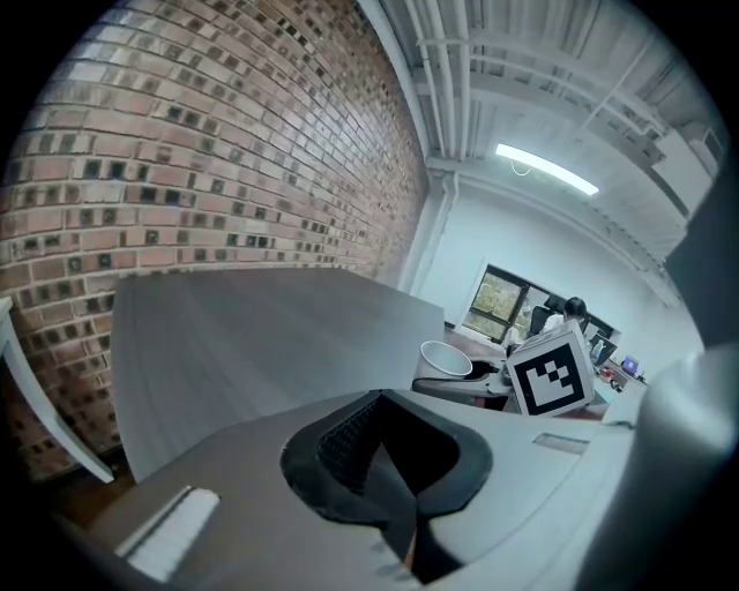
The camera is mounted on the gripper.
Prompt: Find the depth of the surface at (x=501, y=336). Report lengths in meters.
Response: 2.87 meters

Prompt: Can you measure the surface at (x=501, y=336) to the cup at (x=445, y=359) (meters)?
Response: 3.59 meters

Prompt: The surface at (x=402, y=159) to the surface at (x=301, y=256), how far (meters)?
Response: 1.42 meters

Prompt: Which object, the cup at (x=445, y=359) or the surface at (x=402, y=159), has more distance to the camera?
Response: the surface at (x=402, y=159)

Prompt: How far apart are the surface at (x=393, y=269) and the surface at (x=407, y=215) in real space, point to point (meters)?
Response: 0.80 meters

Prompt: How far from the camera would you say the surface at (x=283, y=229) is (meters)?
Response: 0.73 meters

